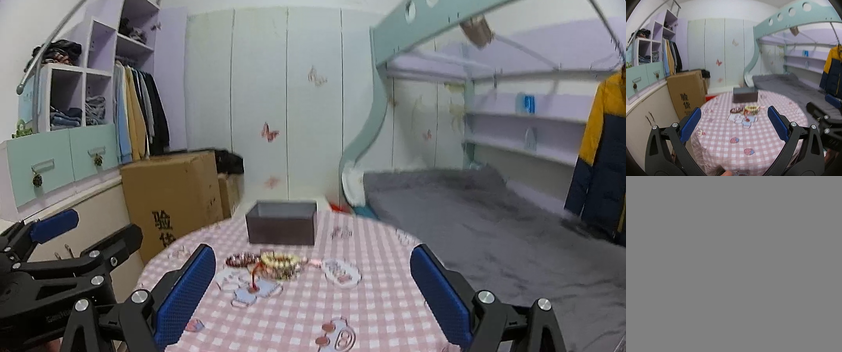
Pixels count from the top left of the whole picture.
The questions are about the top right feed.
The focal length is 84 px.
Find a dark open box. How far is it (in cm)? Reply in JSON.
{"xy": [745, 96], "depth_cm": 45.8}
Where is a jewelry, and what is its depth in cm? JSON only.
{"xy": [747, 110], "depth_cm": 38.2}
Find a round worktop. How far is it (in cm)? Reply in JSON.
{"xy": [760, 142], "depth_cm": 21.6}
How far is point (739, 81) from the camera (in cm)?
175.9
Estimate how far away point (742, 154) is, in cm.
17.8
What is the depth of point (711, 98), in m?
1.344
